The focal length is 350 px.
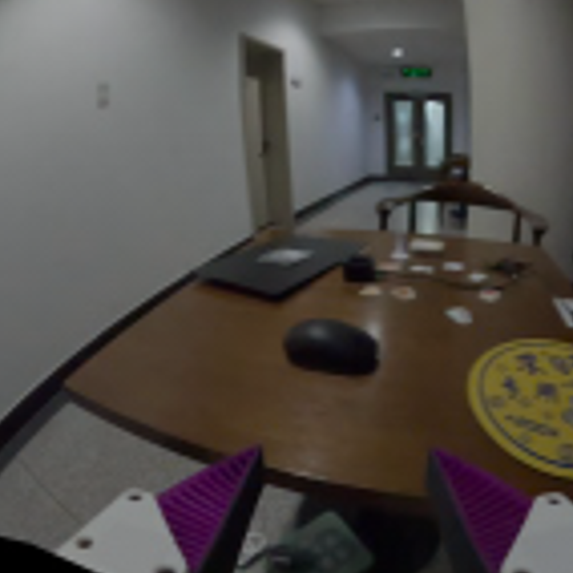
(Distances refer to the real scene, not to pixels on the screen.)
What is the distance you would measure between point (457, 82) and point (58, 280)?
6.373m

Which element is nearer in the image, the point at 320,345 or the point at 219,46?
the point at 320,345

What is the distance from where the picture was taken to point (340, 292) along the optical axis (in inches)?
18.79

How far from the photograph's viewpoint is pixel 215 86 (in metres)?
2.325

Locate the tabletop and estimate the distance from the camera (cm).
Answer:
[215,381], 32.7 cm

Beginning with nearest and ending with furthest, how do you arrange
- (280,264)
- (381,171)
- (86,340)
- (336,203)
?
(280,264), (86,340), (336,203), (381,171)

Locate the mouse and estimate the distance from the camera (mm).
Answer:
(332,345), 316 mm

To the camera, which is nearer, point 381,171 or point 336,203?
point 336,203

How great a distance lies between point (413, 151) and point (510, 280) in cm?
611.8

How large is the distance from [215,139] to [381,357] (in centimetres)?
251.5

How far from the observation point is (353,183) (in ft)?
17.872

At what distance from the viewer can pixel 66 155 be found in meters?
1.391

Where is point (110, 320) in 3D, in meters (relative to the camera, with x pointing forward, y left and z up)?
(1.813, 1.001, -0.163)

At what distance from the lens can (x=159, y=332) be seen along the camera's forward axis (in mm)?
432

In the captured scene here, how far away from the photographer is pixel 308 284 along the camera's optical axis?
1.684 feet

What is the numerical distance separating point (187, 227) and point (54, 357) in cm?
124.5

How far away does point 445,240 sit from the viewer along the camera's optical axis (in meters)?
0.659

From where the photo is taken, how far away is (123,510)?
8.4 centimetres

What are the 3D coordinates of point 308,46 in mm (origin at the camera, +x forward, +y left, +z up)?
(3529, -127, 2922)
